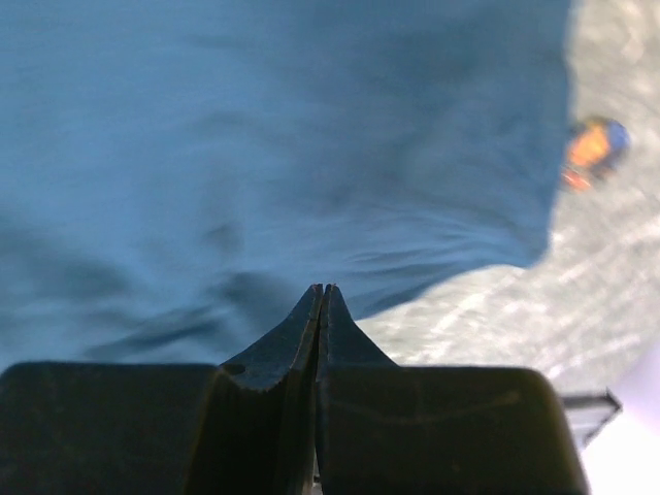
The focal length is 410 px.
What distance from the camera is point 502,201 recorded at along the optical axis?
8.81 inches

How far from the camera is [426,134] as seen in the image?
187 millimetres

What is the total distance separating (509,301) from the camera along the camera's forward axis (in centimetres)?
29.0

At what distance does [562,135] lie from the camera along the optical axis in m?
0.205

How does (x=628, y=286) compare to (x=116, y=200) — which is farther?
(x=628, y=286)

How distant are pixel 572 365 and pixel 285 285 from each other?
1.021 ft

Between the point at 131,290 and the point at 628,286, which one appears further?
the point at 628,286

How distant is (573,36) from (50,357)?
29.2cm

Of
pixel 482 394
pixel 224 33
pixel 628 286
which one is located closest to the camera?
pixel 482 394

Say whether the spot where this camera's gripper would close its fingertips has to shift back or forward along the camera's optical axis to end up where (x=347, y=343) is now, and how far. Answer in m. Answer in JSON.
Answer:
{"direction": "back", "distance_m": 0.059}

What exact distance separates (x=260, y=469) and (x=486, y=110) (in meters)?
0.182

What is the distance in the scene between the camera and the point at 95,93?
0.144 metres

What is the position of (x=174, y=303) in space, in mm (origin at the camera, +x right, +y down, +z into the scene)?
(-83, 29, 204)

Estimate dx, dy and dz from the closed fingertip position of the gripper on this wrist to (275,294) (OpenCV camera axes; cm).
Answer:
(-2.8, 0.8, 7.0)

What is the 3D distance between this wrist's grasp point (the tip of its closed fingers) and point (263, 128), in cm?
7.4

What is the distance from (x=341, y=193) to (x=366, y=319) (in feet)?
0.320

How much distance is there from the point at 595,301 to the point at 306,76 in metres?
0.295

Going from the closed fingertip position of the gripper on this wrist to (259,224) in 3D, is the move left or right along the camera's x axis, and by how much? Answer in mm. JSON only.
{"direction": "left", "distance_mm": 32}

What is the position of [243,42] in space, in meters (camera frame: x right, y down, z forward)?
(-0.034, -0.074, 0.146)

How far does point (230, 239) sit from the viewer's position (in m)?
0.194

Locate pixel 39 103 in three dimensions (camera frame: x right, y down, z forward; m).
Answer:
(-0.105, -0.050, 0.141)

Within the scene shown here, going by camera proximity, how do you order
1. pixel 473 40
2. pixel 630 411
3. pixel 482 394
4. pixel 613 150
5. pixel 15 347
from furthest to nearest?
pixel 630 411 > pixel 613 150 > pixel 15 347 > pixel 473 40 > pixel 482 394

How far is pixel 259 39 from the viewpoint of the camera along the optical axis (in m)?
0.147

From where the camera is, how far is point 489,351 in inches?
12.65

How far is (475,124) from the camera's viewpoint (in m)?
0.191

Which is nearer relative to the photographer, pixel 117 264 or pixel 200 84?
pixel 200 84

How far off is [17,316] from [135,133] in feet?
0.350
